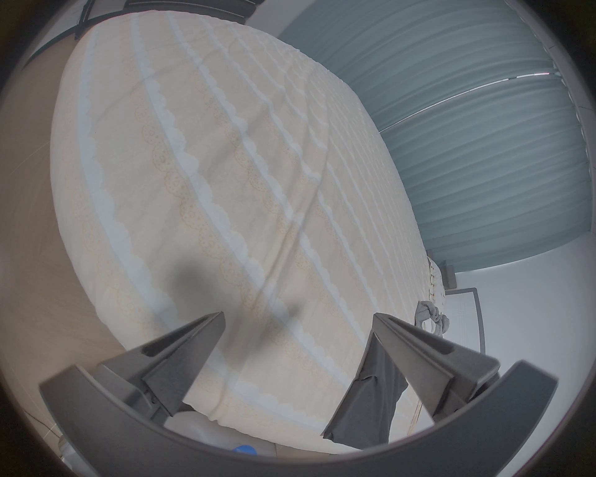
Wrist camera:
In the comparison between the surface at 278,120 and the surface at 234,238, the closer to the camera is the surface at 234,238.
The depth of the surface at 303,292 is 17 centimetres.
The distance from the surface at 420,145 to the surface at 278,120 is 154 centimetres.
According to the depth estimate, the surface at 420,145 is 107 centimetres from the camera.
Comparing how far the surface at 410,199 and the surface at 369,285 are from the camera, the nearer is the surface at 369,285.
